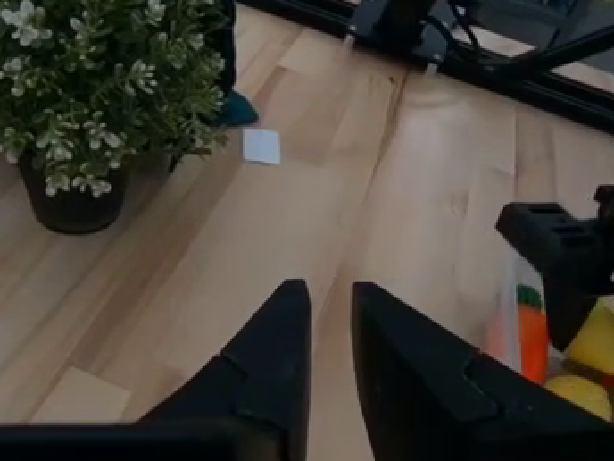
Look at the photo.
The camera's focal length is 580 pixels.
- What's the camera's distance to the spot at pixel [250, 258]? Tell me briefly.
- Roughly 44.9 cm.
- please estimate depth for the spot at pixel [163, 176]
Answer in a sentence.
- I'd estimate 49.0 cm.
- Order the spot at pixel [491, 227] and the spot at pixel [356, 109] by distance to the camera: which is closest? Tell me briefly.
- the spot at pixel [491, 227]
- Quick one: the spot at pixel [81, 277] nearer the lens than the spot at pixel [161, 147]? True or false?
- False.
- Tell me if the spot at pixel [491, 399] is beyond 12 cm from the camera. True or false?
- False.
